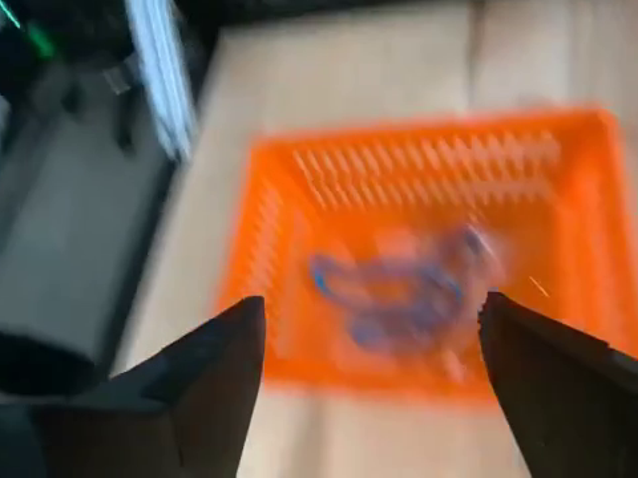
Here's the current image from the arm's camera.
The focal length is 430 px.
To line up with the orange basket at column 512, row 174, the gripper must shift right.
